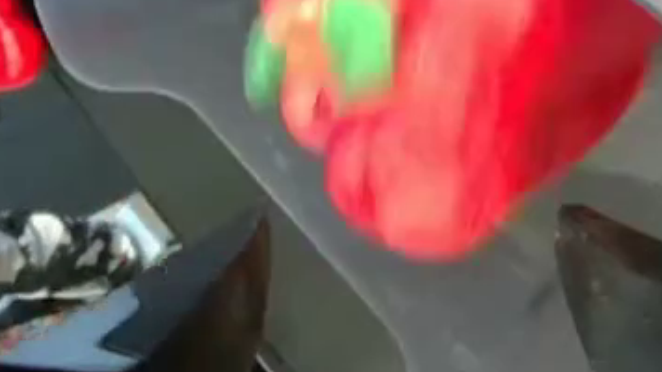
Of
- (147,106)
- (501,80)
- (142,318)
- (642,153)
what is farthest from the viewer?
(147,106)

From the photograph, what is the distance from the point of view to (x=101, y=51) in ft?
0.670

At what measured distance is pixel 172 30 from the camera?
8.45 inches

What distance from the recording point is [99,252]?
85.1 cm

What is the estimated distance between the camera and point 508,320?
0.752 ft

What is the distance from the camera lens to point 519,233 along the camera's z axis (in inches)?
7.86

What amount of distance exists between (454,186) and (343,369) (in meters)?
0.280

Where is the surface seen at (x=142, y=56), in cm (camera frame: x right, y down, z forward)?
(-6.5, -4.5, 21.1)

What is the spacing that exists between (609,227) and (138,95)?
13.84 inches

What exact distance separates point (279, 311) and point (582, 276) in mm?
317

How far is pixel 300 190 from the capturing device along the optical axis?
8.40 inches

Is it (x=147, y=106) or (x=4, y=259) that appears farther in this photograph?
(x=4, y=259)

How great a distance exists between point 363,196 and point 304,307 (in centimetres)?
25.3

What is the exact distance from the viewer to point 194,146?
0.366m

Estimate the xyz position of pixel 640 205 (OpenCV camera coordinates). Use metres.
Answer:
(0.085, 0.005, 0.160)

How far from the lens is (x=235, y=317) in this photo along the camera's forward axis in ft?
0.281

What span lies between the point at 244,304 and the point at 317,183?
13.0cm

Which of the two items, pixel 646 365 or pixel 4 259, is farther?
pixel 4 259

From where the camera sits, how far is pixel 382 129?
0.116m

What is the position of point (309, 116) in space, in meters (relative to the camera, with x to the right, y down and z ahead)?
(-0.004, -0.015, 0.127)

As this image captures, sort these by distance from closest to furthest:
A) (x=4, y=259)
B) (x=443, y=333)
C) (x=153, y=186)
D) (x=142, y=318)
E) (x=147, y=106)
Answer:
(x=142, y=318), (x=443, y=333), (x=147, y=106), (x=153, y=186), (x=4, y=259)

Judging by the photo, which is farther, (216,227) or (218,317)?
(216,227)
